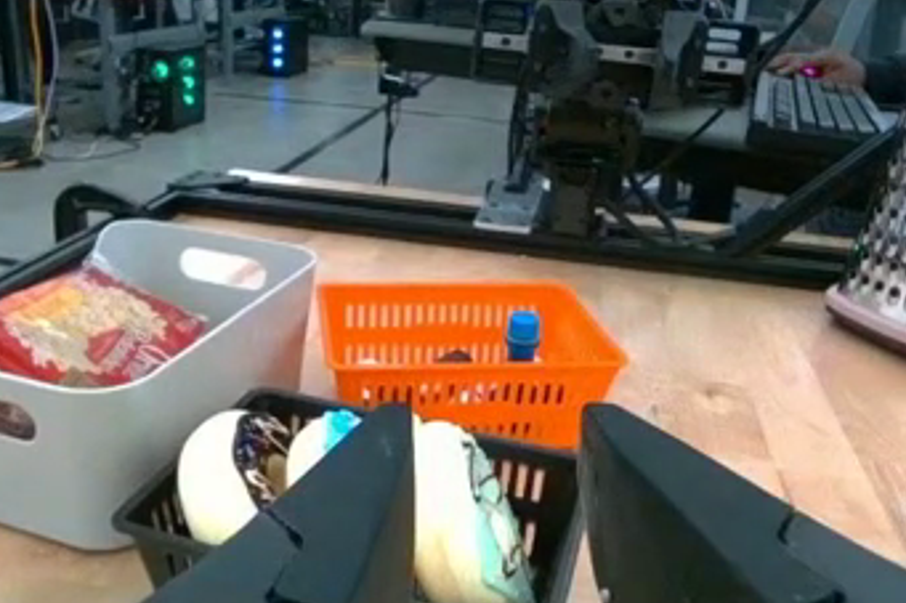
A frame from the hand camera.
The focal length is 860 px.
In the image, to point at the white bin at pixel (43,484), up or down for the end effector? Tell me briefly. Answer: Down, in the camera frame.
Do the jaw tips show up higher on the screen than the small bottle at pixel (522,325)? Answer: No.
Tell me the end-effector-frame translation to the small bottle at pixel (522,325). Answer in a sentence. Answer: Measured from the fingertips in the gripper's frame, the small bottle at pixel (522,325) lies 4.5 cm right, 12.0 cm down and 32.0 cm forward.
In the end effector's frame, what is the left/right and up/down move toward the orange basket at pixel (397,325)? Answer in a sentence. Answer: In the gripper's frame, pointing the fingers straight at the orange basket at pixel (397,325) calls for a shift of 2.1 cm left and 14.6 cm down.
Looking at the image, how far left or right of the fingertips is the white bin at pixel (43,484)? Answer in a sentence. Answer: I'd say 16.2 cm left.
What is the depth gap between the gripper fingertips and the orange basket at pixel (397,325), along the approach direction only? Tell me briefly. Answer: Roughly 38.1 cm.
